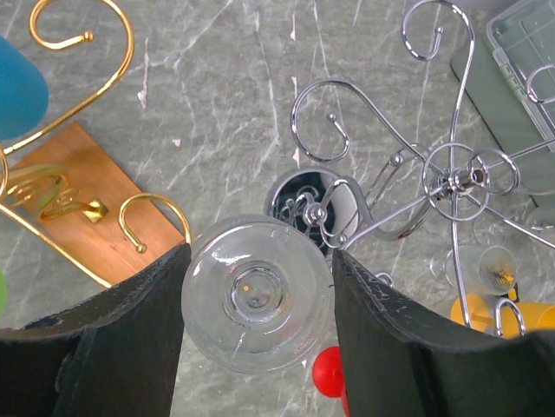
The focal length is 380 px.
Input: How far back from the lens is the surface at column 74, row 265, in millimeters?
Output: about 491 mm
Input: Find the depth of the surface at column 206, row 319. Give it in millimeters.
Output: about 138 mm
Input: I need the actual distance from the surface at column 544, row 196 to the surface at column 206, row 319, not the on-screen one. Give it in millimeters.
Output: about 696 mm
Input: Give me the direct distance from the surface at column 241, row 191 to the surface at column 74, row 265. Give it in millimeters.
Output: about 245 mm
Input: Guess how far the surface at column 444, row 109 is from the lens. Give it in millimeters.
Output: about 647 mm
